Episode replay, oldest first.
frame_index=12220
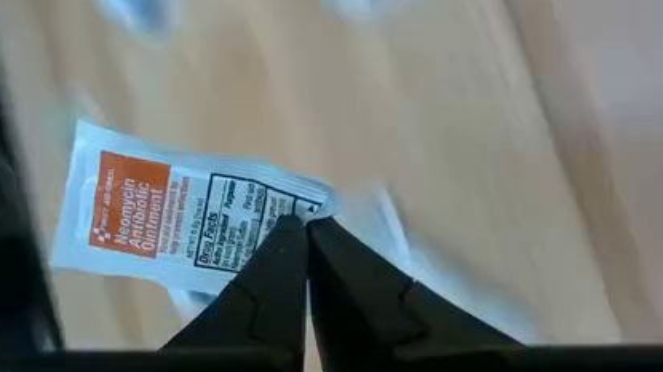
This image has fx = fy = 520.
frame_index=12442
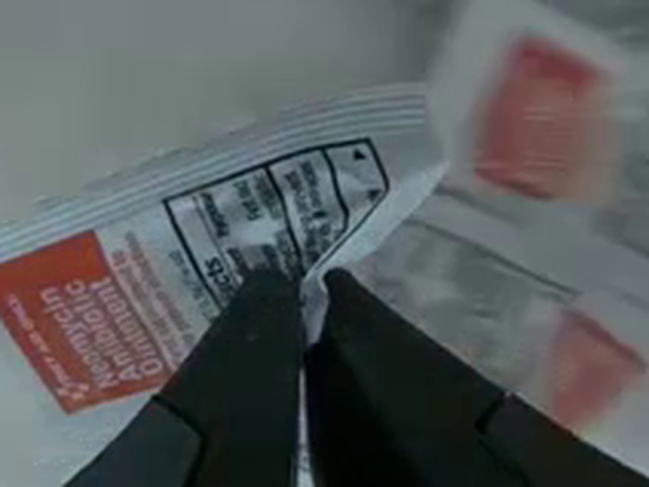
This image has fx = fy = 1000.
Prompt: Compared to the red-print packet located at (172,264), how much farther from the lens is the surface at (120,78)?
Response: 1.4 inches.

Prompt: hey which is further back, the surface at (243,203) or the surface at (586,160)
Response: Farther: the surface at (586,160)

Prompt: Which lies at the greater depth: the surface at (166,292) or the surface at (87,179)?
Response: The surface at (87,179).

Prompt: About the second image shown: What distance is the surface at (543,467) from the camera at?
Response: 2.7 inches, roughly.

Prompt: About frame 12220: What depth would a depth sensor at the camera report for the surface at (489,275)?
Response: The depth is 7.5 inches.

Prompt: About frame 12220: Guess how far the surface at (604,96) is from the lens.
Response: Roughly 6.2 inches from the viewpoint.

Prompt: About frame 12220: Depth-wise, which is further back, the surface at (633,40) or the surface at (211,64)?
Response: The surface at (211,64), I'd say.

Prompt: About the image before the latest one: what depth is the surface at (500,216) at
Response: 7.2 inches, roughly.

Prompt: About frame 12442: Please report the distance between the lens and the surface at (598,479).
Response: Roughly 2.6 inches.

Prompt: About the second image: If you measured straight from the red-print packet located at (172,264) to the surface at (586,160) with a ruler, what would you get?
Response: The distance is about 2.9 inches.

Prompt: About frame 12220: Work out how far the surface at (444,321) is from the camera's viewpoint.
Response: I'd estimate 2.6 inches.

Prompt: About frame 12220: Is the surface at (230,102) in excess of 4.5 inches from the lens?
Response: Yes.

